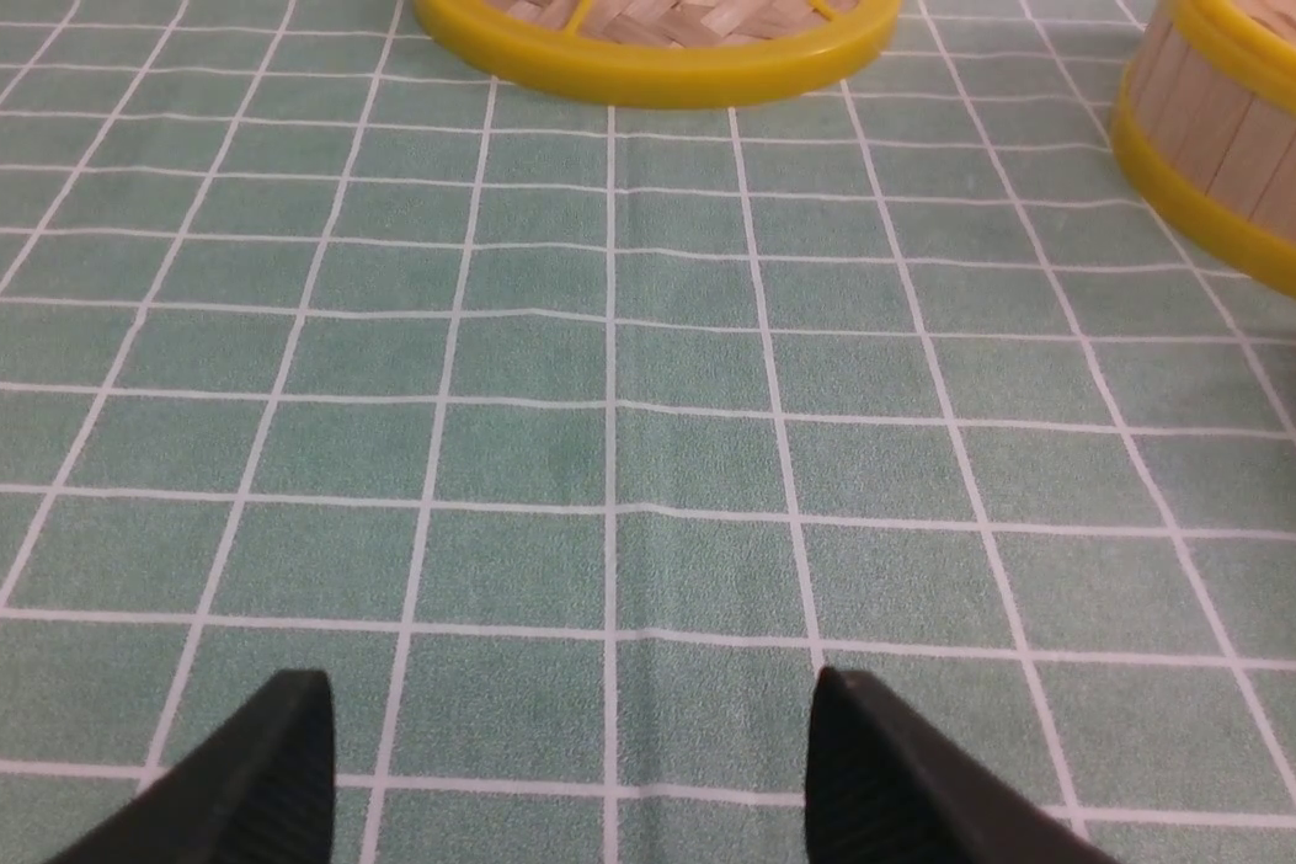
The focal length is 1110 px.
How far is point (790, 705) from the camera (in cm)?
25.9
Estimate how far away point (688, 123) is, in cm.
44.9
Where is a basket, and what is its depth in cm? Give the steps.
Position in the image: (646, 53)
Edge pixels: (457, 54), (878, 54)
Size in pixels = 878 - 457 = 421 px
Physical size: about 18.1 cm
Depth = focal length * physical size / size in pixels = 1110 * 18.1 / 421 = 47.7 cm
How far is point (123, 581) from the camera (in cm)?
28.0
